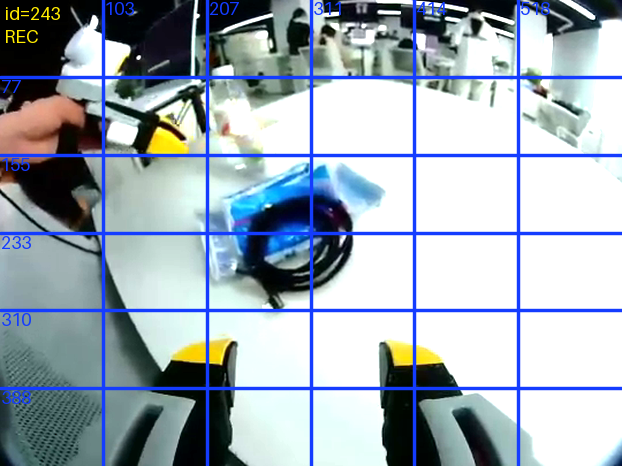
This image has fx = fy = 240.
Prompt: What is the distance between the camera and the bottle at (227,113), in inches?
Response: 12.8 inches

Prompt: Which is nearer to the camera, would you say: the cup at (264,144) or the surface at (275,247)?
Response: the surface at (275,247)

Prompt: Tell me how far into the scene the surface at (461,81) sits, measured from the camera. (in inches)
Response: 72.3 inches

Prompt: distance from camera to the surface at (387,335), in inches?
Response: 7.3 inches

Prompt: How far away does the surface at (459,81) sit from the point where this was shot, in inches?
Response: 73.3 inches

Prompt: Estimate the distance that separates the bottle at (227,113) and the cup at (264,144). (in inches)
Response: 3.3 inches

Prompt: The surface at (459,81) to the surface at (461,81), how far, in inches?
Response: 1.2 inches

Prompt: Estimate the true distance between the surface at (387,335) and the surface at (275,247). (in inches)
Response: 5.5 inches

